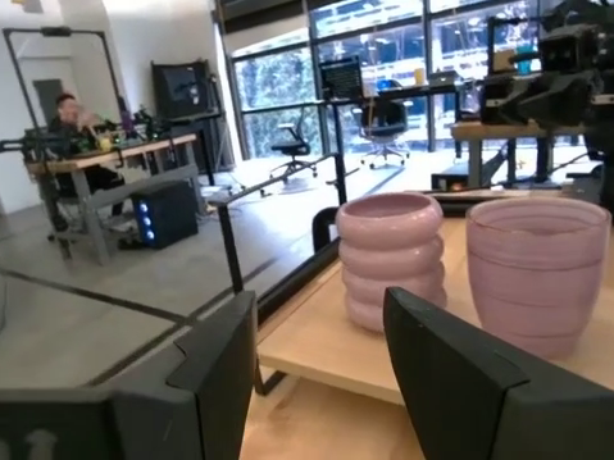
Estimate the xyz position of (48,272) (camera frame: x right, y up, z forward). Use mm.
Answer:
(-1922, -315, 2938)

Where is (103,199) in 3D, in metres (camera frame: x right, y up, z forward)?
(-1.422, 0.214, 2.800)

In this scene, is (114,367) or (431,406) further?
(114,367)

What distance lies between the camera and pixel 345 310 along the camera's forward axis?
406 mm

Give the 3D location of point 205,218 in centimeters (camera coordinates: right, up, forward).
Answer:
(-91.3, 10.2, 368.0)

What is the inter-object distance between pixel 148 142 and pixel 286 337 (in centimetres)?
286.4

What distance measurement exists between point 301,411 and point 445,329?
29.8 centimetres

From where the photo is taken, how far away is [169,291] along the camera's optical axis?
240.0 cm

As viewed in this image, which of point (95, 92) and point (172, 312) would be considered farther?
point (95, 92)

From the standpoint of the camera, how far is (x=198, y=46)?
14.637 ft

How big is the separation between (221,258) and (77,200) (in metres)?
1.075

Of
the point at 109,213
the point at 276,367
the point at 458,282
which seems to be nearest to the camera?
the point at 276,367

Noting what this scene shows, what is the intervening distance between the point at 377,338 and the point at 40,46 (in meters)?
4.725

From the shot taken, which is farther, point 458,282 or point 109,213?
point 109,213

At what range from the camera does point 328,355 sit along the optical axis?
34.2cm

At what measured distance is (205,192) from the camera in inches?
147.57

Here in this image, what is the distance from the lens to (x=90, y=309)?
2295 mm

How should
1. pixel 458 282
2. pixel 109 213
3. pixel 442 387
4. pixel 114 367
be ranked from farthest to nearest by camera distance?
pixel 109 213
pixel 114 367
pixel 458 282
pixel 442 387

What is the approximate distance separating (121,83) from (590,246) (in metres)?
4.301

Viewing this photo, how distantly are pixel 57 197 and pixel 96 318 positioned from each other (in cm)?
117.6

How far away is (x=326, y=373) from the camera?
1.063ft

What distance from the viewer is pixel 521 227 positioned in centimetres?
31.5

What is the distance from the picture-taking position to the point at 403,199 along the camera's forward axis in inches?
14.72
